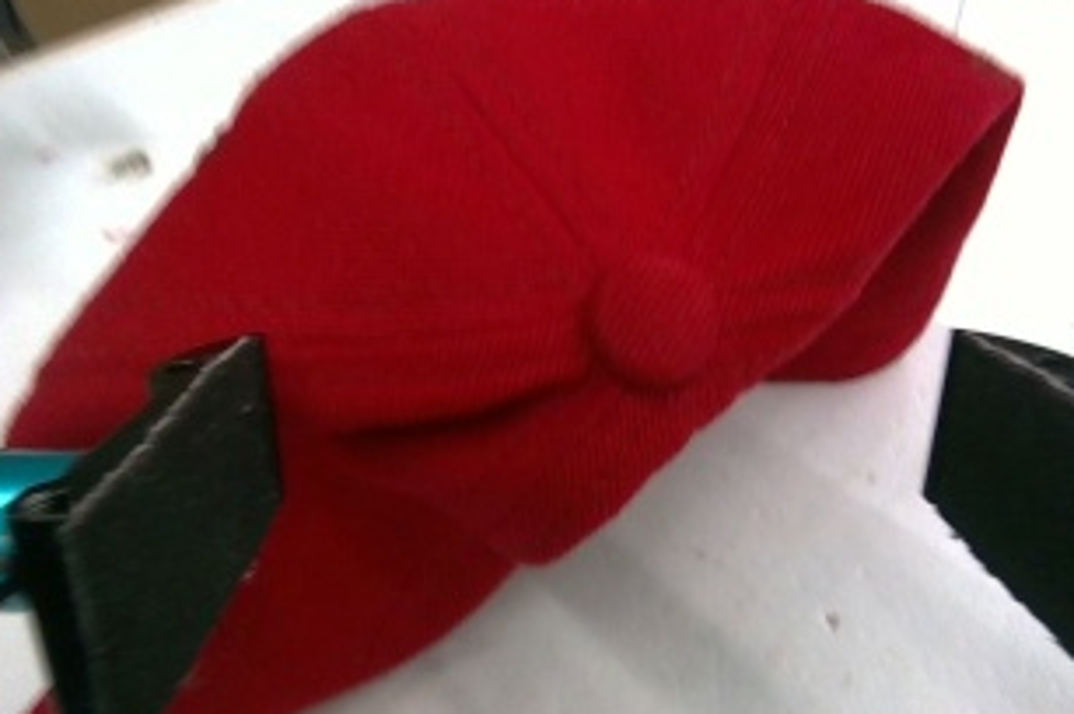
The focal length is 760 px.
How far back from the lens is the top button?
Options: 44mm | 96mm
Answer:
96mm
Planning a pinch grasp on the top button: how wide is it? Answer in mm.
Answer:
16mm
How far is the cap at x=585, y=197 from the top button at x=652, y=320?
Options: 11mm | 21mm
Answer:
21mm
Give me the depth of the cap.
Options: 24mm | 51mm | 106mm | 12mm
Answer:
106mm
